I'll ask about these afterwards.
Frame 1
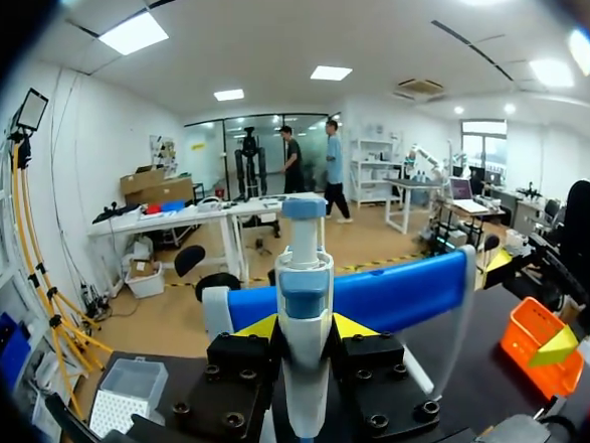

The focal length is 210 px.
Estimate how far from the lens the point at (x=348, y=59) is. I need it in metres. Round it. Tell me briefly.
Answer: Roughly 2.4m.
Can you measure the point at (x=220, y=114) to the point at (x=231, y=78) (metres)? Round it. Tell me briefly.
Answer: Roughly 2.1m.
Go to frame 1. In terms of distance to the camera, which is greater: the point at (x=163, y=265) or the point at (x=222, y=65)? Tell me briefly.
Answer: The point at (x=222, y=65) is farther.
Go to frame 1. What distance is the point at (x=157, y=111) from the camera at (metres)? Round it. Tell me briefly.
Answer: It's about 3.3m away.
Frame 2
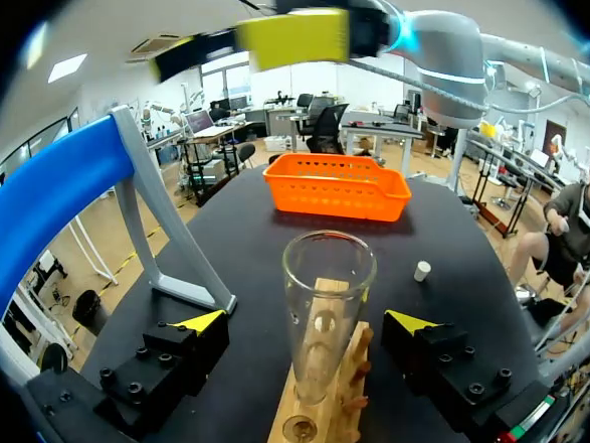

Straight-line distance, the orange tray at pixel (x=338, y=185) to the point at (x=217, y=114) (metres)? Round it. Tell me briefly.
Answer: Best guess: 4.7m.
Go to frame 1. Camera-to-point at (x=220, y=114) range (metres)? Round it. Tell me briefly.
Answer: I'd say 4.9m.
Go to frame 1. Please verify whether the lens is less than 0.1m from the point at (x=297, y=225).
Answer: yes
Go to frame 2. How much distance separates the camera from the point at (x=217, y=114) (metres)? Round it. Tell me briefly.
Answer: Approximately 4.0m.
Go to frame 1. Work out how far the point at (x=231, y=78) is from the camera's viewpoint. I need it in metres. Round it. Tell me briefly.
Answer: It's about 3.0m away.
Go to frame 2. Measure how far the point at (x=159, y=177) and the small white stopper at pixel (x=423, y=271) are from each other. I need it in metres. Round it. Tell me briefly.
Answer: Best guess: 0.4m.
